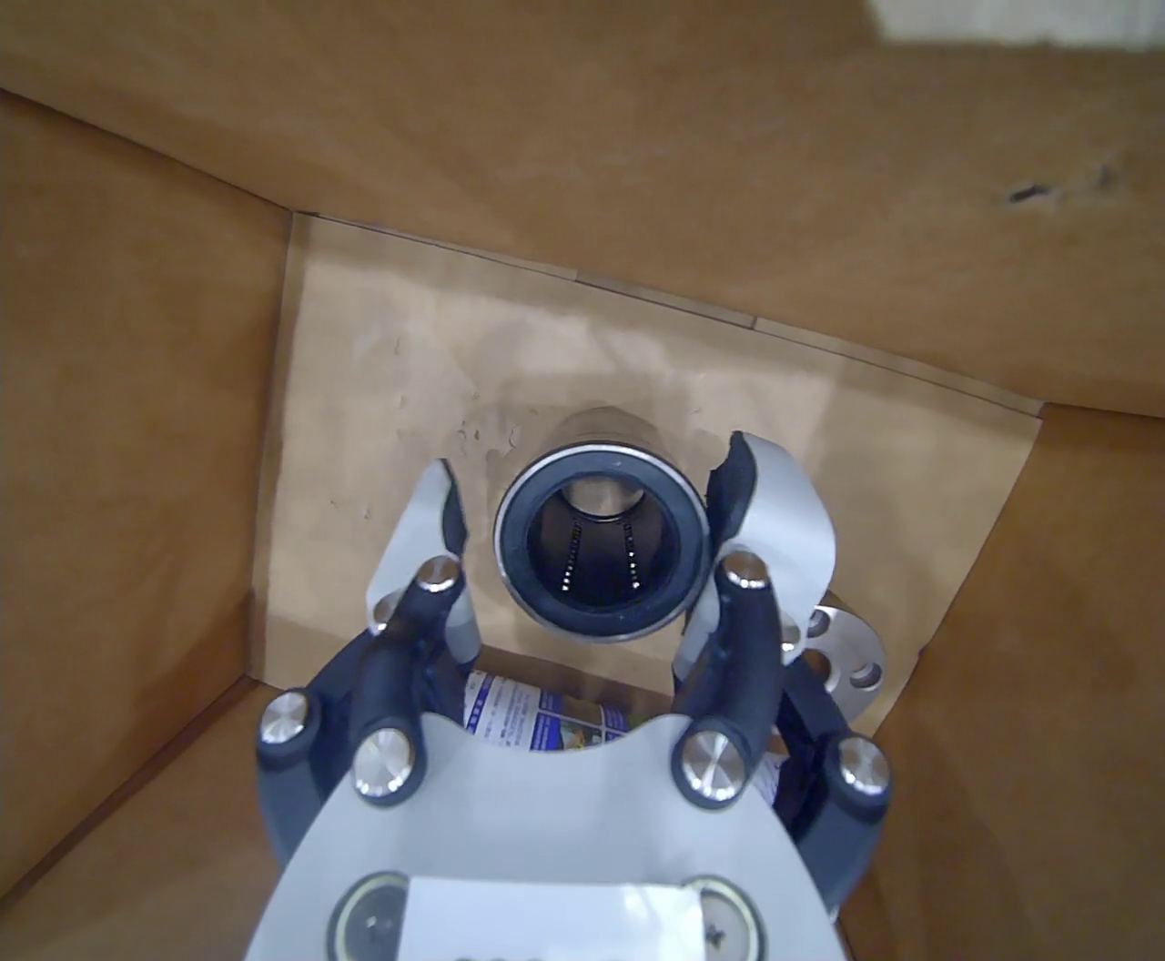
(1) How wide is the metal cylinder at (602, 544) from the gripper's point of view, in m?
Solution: around 0.049 m
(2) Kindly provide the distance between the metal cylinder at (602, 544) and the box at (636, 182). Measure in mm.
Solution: around 92 mm
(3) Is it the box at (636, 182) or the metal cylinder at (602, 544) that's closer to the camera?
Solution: the box
